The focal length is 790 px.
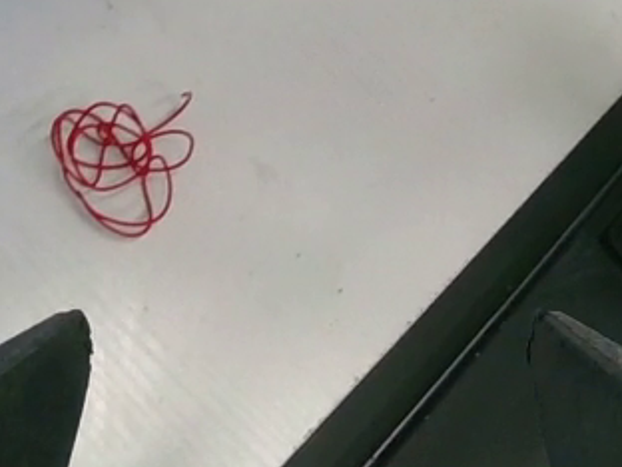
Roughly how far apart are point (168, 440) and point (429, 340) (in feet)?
0.501

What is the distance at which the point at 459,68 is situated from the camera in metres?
0.484

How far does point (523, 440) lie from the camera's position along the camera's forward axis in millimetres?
431

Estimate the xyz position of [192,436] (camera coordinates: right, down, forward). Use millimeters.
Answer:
(-56, 96, 369)

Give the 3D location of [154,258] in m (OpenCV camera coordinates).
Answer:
(-0.076, 0.012, 0.383)

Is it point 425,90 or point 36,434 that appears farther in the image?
point 425,90

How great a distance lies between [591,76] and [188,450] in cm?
35.9

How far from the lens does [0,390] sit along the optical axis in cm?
10.7

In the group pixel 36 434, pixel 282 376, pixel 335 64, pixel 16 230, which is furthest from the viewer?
pixel 335 64

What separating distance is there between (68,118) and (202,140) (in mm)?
67

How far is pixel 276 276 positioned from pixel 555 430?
27.7 centimetres

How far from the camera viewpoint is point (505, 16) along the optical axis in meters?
0.510

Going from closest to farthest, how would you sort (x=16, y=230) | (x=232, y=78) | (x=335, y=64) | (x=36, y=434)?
(x=36, y=434)
(x=16, y=230)
(x=232, y=78)
(x=335, y=64)

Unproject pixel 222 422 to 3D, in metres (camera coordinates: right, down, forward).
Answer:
(-0.043, 0.091, 0.376)

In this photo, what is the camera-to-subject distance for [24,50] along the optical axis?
38.4cm

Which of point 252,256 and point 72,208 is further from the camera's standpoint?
point 252,256

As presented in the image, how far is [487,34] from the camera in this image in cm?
50.0

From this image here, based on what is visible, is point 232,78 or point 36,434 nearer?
point 36,434

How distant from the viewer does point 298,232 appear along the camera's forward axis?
41.6 cm

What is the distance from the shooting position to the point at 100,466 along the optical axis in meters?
0.350

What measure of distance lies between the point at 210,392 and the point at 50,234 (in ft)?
0.348

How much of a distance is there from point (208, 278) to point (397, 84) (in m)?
0.167

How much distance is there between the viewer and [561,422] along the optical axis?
0.433ft
